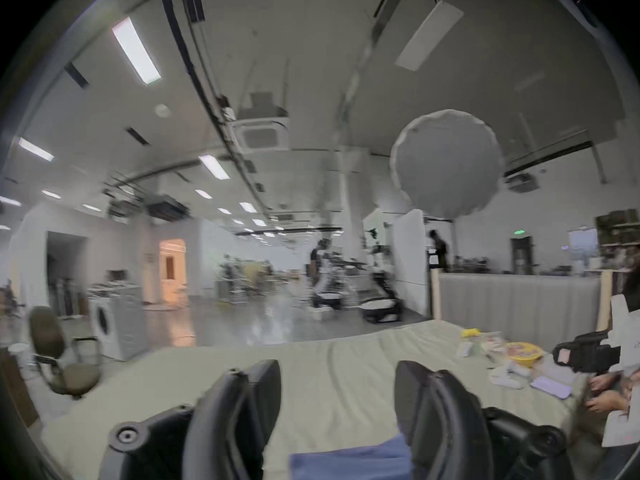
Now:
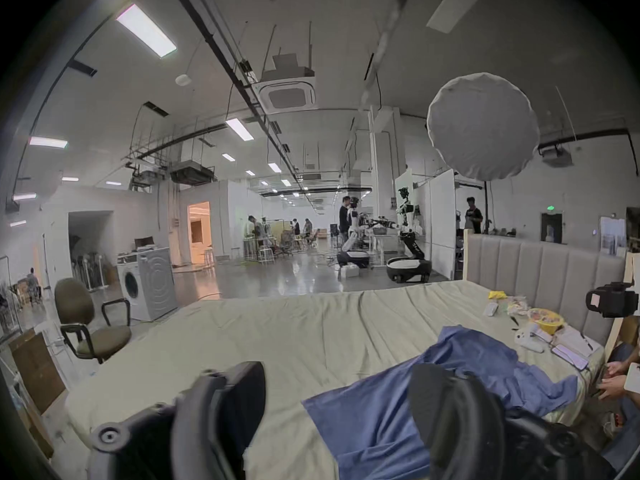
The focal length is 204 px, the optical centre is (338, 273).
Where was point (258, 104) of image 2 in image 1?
[232, 142]
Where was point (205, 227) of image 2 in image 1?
[178, 264]
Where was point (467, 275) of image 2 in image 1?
[439, 313]
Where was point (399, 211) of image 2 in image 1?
[370, 251]
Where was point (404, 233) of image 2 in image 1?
[376, 273]
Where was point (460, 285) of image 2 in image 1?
[432, 325]
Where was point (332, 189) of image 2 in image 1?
[304, 229]
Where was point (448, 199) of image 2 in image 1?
[416, 238]
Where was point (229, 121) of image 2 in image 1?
[203, 158]
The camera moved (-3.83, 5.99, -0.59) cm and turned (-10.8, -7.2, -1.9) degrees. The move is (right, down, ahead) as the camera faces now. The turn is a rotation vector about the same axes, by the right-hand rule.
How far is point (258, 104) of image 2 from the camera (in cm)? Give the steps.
In image 1: (232, 142)
Lens distortion: too large to triangulate
Depth ≈ 311.4 cm
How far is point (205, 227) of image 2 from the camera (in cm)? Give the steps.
In image 1: (178, 264)
Lens distortion: too large to triangulate
Depth ≈ 620.9 cm
